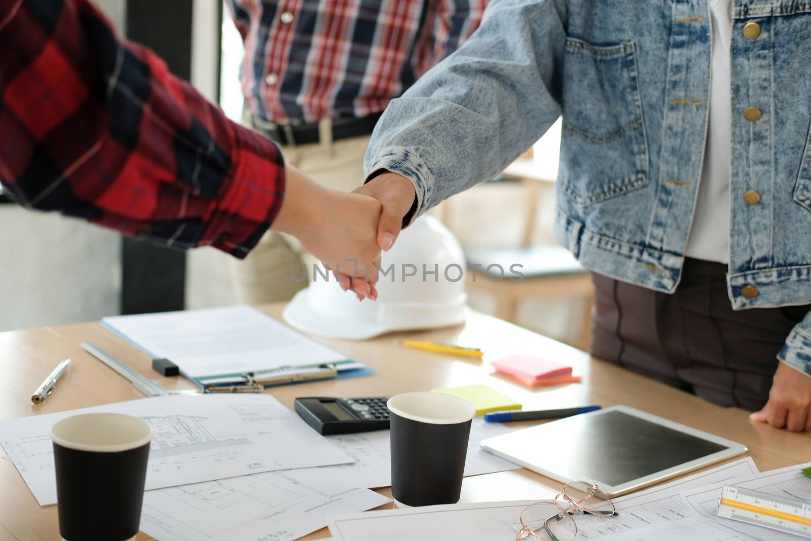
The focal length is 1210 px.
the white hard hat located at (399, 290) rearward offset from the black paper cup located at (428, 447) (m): 0.5
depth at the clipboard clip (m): 1.3
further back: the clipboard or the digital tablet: clipboard
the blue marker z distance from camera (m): 1.2
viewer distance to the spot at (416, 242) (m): 1.5
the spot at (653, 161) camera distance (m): 1.3
